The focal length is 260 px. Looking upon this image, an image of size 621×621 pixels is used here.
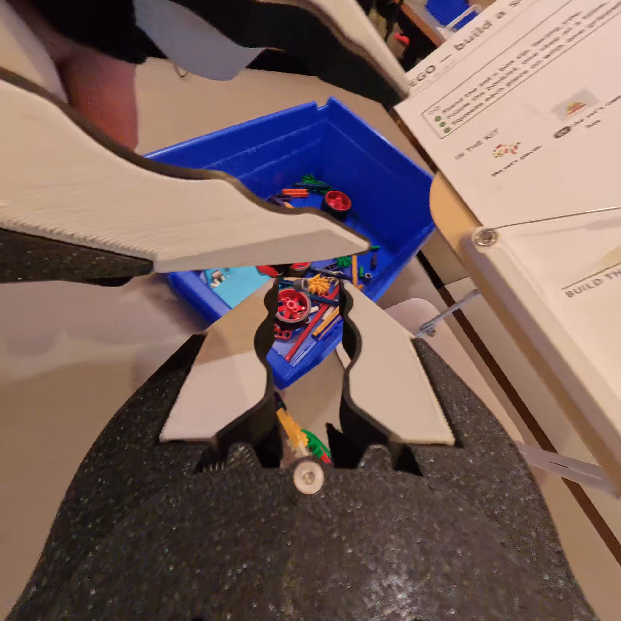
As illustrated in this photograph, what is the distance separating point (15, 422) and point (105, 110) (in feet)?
0.786

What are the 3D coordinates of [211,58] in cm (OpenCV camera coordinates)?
(-3.1, -7.9, 8.1)

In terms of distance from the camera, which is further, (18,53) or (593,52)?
(593,52)

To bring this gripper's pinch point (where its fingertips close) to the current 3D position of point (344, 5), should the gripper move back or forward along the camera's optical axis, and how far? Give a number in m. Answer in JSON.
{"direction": "back", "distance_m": 0.092}

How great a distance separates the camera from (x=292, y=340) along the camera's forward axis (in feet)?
0.937

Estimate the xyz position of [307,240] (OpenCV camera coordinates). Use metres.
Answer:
(-0.001, -0.020, 0.073)

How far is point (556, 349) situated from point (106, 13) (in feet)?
0.714

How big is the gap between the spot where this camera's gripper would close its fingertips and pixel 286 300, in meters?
0.125

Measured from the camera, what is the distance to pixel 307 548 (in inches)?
1.67

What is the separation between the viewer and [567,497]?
0.977 feet

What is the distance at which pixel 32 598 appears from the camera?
4.0cm

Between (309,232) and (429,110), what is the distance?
0.207 metres

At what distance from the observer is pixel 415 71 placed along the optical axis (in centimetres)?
20.9

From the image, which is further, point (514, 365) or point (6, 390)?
point (514, 365)

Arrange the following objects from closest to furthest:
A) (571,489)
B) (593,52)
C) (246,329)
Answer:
(246,329)
(593,52)
(571,489)

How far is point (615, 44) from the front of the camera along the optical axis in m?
0.157

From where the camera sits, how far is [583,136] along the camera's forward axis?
0.521 ft

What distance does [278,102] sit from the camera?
0.477 m

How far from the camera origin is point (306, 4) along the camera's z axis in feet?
0.186

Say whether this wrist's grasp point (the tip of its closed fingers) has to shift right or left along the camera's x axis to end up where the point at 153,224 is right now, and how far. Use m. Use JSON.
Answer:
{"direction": "left", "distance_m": 0.034}

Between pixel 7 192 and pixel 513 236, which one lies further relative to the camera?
pixel 513 236

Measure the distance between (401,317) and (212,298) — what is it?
0.764 ft

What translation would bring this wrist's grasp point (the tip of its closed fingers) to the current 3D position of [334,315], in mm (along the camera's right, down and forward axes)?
(27, 21, 151)

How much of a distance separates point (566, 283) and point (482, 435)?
151mm

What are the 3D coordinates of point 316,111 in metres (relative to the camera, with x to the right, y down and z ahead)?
(0.007, -0.248, 0.324)

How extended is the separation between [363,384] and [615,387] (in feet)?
0.537

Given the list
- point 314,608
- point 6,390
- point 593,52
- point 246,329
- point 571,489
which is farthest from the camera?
point 571,489
